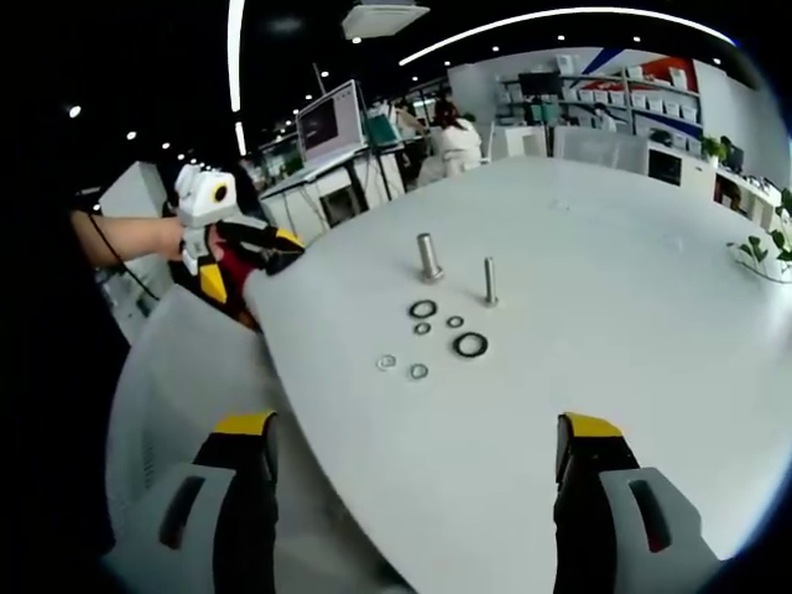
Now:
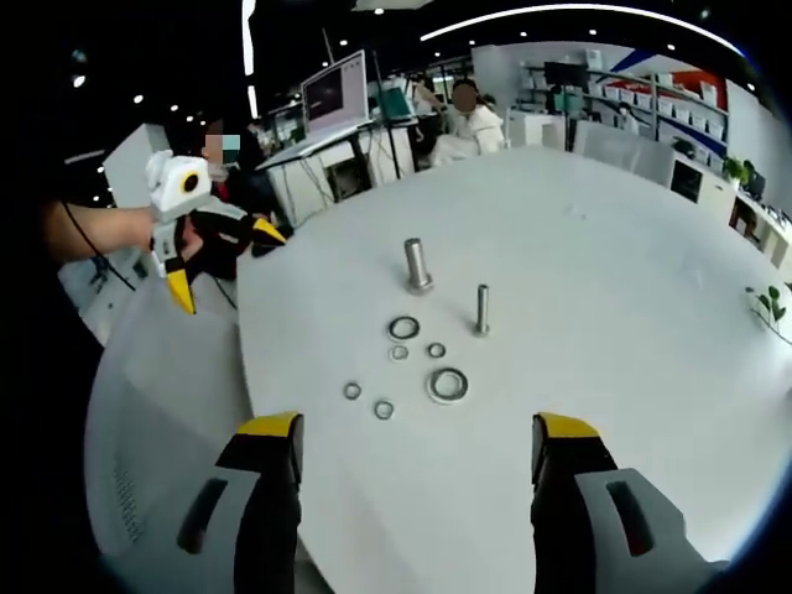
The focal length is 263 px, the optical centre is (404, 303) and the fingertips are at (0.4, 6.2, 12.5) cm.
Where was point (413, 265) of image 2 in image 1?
[426, 256]
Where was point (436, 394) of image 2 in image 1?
[460, 354]
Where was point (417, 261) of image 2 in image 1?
[429, 253]
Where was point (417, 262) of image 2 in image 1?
[429, 254]
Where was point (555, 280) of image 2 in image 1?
[550, 258]
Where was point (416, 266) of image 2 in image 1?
[428, 257]
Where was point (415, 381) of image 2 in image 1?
[440, 347]
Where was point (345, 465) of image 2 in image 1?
[385, 425]
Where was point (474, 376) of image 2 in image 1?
[492, 337]
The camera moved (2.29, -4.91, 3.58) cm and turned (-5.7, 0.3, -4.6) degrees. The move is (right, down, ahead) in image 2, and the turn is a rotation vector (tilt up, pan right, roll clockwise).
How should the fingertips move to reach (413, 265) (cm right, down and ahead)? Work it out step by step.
Match in image 1: (426, 256)
Lens distortion: small
Corrected for the turn = (426, 256) rotated by (5.7, -0.3, 4.6) degrees = (430, 230)
Shift in y = 230 − 265 = -35 px
Pixels from centre = 230 − 303 = -73 px
Depth = (focal length × move down − pixels from centre × move ahead) / shift = (263 × (-4.91) − (-73) × 3.58) / (-35) = (-1291.33 − (-261.34)) / (-35) = -1029.99 / (-35) = 29.4 cm
Right of the camera = (x − centre x) × depth / focal length = (413 − 404) × 29.4 / 263 = 1.0 cm
Down from the camera = (y − centre y) × depth / focal length = (265 − 303) × 29.4 / 263 = -4.2 cm
Offset = (right, down, depth) − fingertips = (1.0, -4.2, 29.4) − (0.4, 6.2, 12.5) = (0.6, -10.4, 16.9) cm
Between the fingers? no
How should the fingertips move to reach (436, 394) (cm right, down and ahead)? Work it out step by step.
Match in image 1: (460, 354)
Lens distortion: small
Corrected for the turn = (460, 354) rotated by (5.7, -0.3, 4.6) degrees = (455, 331)
Shift in y = 331 − 394 = -63 px
Pixels from centre = 331 − 303 = 28 px
Depth = (focal length × move down − pixels from centre × move ahead) / shift = (263 × (-4.91) − 28 × 3.58) / (-63) = (-1291.33 − 100.24) / (-63) = -1391.57 / (-63) = 22.1 cm
Right of the camera ≈ 2.8 cm
Down from the camera ≈ 8.1 cm
Offset = (right, down, depth) − fingertips = (2.8, 8.1, 22.1) − (0.4, 6.2, 12.5) = (2.4, 1.9, 9.6) cm
Between the fingers? no
